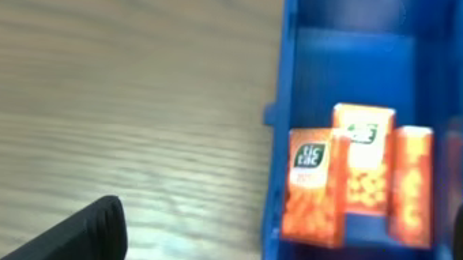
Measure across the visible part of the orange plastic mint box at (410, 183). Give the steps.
Physical size ≈ 6.7 cm
Endpoints: (410, 127), (410, 245)
Apparent size = 245 - 127 = 118 px
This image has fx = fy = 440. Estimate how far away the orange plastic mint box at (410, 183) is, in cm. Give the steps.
Depth = focal length · physical size / apparent size = 440 · 6.7 / 118 = 25.0 cm
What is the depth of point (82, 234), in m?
0.08
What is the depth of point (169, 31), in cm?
30.8
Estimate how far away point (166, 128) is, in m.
0.29
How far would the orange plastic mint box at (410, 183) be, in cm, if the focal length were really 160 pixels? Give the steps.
Depth = focal length · physical size / apparent size = 160 · 6.7 / 118 = 9.1 cm
